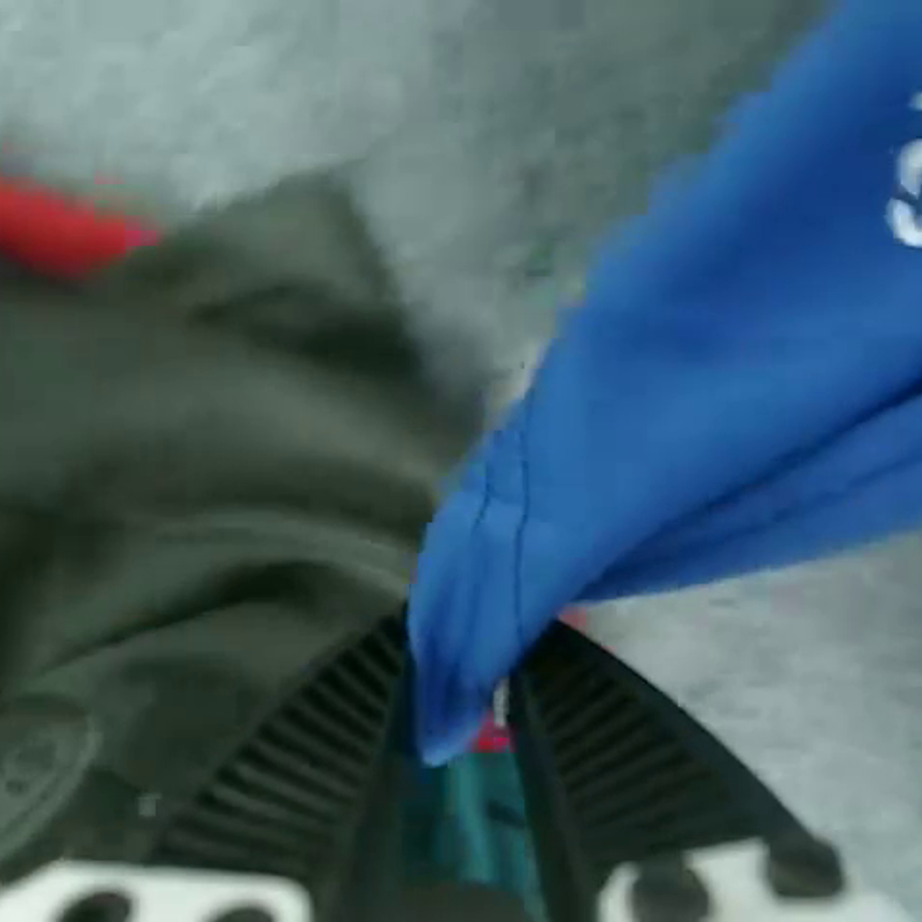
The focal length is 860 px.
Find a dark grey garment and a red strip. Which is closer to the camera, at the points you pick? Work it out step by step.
Dark grey garment: pixel (139, 481), depth: about 14.3 cm
Red strip: pixel (27, 218), depth: about 16.9 cm
Comparison: 14.3 < 16.9
Answer: dark grey garment
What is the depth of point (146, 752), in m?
0.127
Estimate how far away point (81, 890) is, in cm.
7.2
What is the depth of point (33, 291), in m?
0.159
